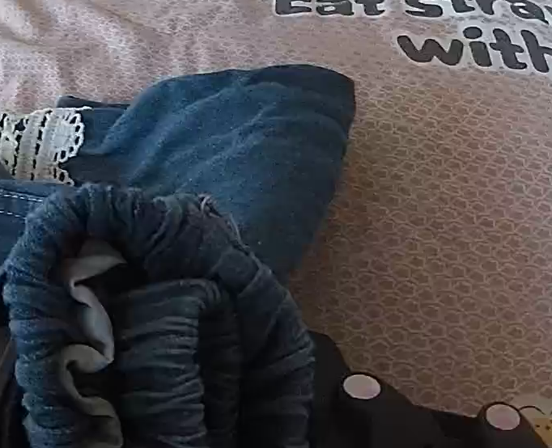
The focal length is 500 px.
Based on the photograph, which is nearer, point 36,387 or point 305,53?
point 36,387

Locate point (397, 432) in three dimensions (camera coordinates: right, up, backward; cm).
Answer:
(2.1, -3.3, -7.2)

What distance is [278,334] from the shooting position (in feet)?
0.26

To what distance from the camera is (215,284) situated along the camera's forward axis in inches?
2.99

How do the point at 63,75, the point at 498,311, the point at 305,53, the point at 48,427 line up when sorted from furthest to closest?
the point at 63,75 → the point at 305,53 → the point at 498,311 → the point at 48,427

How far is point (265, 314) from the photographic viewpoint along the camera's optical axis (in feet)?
0.26

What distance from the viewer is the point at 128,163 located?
0.455ft

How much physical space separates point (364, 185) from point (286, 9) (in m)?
0.10

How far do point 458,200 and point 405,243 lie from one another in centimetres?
2.2

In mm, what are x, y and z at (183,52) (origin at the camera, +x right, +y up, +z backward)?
(-39, 75, -206)

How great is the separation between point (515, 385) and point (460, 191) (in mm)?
60

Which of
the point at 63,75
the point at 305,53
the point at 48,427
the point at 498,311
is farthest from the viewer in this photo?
the point at 63,75

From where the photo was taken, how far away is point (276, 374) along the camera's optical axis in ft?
0.26

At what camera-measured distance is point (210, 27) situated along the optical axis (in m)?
0.21

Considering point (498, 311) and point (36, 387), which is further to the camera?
point (498, 311)

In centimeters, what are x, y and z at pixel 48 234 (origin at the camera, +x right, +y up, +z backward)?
(-3.3, -0.2, -6.7)

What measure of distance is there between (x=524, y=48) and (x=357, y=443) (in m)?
0.16

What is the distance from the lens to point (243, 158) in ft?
0.39

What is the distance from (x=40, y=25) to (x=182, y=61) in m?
0.11

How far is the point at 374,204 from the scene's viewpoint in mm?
149

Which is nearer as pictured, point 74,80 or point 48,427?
point 48,427

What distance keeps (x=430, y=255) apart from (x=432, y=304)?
14 mm

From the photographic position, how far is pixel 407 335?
0.13 meters
